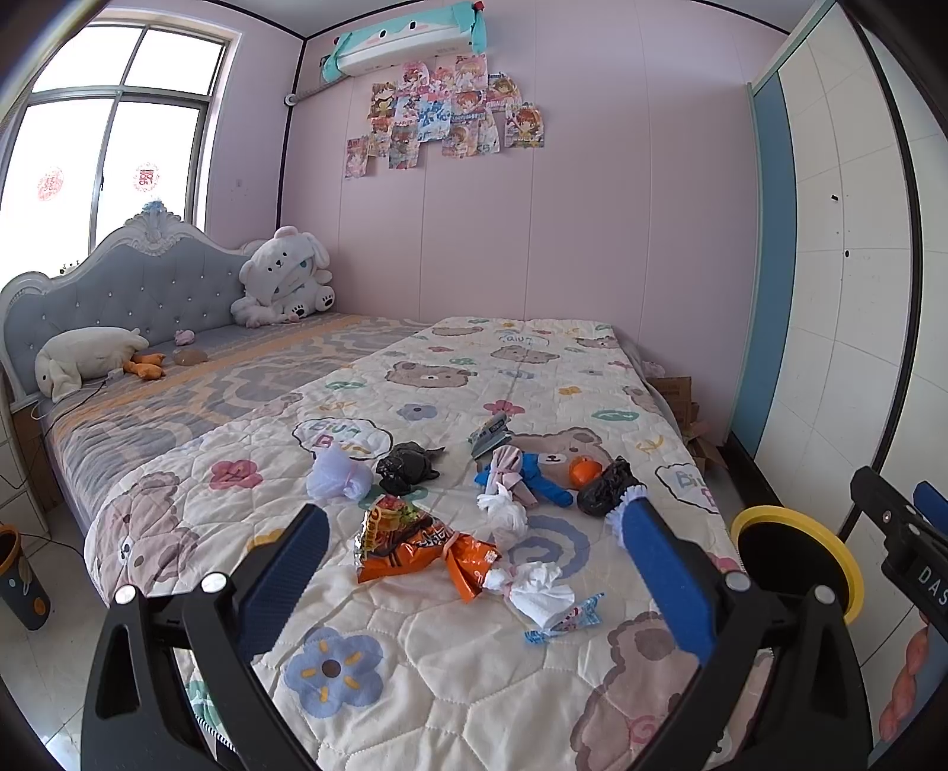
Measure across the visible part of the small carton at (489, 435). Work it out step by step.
Actual span ~ 6.5 cm
Endpoints: (471, 448), (507, 424)
Span in pixels = sqrt((507 - 471)**2 + (448 - 424)**2) = 43 px
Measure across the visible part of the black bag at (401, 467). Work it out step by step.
Actual span ~ 8.5 cm
Endpoints: (377, 463), (439, 475)
Span in pixels = sqrt((439 - 377)**2 + (475 - 463)**2) = 63 px
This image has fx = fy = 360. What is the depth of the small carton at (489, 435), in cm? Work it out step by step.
Distance = focal length * actual span / span in pixels = 360 * 6.5 / 43 = 54.4 cm
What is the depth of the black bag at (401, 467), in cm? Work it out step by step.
Distance = focal length * actual span / span in pixels = 360 * 8.5 / 63 = 48.6 cm
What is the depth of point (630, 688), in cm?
18.7
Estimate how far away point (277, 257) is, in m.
1.773
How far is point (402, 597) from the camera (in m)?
0.277
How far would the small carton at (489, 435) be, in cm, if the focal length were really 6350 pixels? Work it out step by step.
Distance = focal length * actual span / span in pixels = 6350 * 6.5 / 43 = 959.9 cm
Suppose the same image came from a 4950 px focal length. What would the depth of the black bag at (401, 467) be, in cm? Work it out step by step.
Distance = focal length * actual span / span in pixels = 4950 * 8.5 / 63 = 667.9 cm
